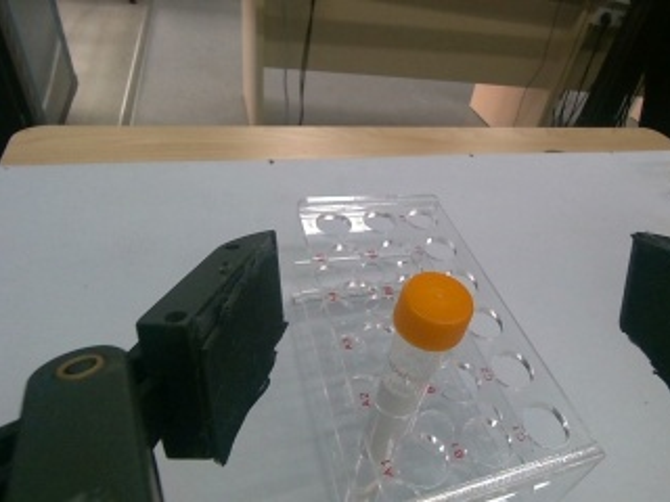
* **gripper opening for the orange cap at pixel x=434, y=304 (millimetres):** 20
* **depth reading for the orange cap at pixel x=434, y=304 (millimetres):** 123
